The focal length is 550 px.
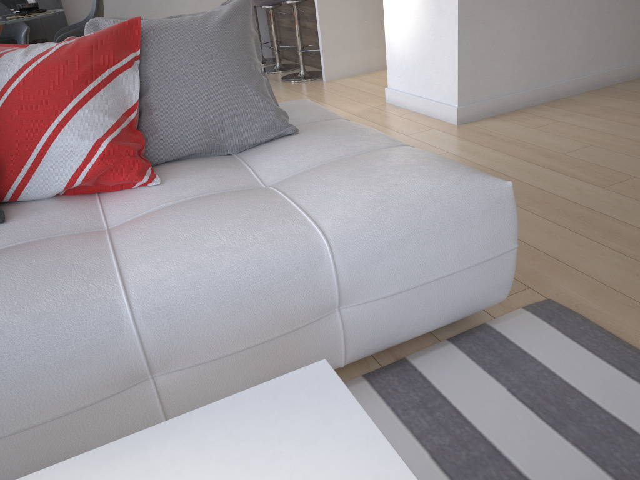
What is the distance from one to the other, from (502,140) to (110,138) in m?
2.01

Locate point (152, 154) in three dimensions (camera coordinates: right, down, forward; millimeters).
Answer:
(-479, -246, 1588)

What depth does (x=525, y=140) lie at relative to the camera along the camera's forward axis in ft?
9.03

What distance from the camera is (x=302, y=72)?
4802 mm

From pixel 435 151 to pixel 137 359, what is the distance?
205 cm

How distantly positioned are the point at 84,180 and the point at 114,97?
24 centimetres

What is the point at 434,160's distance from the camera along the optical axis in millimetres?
1410

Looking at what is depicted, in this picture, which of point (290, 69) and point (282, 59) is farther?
point (282, 59)

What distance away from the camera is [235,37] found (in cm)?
166

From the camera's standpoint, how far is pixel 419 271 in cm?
126

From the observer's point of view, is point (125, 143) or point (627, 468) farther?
point (125, 143)

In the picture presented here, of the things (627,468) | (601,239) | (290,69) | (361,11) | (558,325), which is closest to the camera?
(627,468)

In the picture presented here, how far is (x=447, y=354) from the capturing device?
1.38 metres

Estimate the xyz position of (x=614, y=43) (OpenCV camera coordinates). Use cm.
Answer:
(180, -120, 339)

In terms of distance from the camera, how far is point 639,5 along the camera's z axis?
336 cm

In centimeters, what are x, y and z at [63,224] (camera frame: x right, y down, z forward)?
(-63, -4, 135)

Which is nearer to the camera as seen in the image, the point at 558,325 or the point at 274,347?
the point at 274,347

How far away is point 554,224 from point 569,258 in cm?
24

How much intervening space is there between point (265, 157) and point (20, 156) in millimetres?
637

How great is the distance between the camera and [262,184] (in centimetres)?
149

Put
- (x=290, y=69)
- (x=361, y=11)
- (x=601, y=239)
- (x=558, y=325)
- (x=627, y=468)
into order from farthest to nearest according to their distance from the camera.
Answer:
(x=290, y=69) → (x=361, y=11) → (x=601, y=239) → (x=558, y=325) → (x=627, y=468)

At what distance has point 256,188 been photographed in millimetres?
1472

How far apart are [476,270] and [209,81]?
0.91 m
